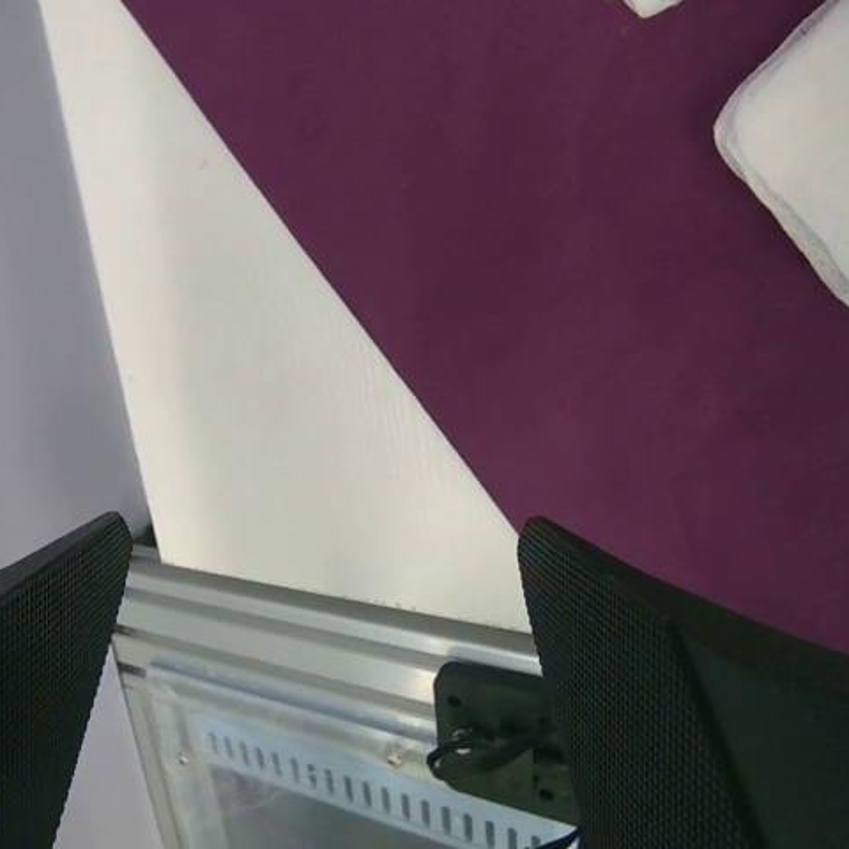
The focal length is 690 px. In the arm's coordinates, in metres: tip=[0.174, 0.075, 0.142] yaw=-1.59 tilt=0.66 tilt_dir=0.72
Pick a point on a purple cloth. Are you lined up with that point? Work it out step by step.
Purple cloth: pixel (499, 172)
Where the gripper would land, going straight down: (490, 368)
Offset right in the picture ≈ -0.003 m
Offset up in the picture ≈ 0.068 m
Picture right, in the arm's axes = (cos(yaw), sin(yaw)) = (cos(-1.59), sin(-1.59)) = (-0.019, -1.000)
Picture up, in the arm's axes = (-sin(yaw), cos(yaw)) = (1.000, -0.019)
Move = offset right * picture right + offset up * picture up = -0.003 * (-0.019, -1.000) + 0.068 * (1.000, -0.019) = (0.068, 0.002) m
Goal = tip + move = (0.174, 0.075) + (0.068, 0.002) = (0.242, 0.077) m
Distance to move = sqrt(0.068^2 + 0.002^2) = 0.068 m
Lined up (within 0.02 m)? 0.068 >= 0.02, so no
